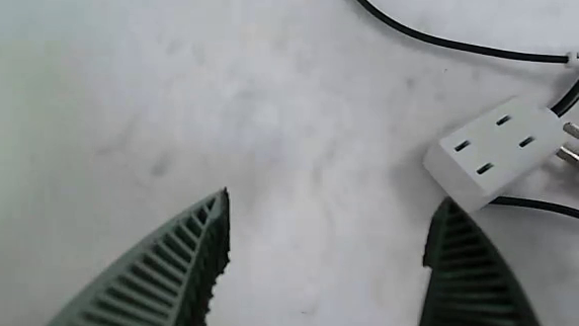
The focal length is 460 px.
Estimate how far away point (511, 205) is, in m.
0.17
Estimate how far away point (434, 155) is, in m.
0.17
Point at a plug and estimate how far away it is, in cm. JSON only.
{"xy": [501, 146], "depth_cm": 16.5}
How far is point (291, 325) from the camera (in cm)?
16.4
